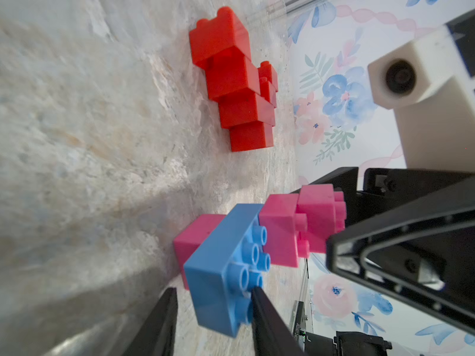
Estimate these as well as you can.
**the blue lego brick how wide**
3.3 cm

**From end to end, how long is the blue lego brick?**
6.5 cm

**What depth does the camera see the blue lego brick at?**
7.5 cm

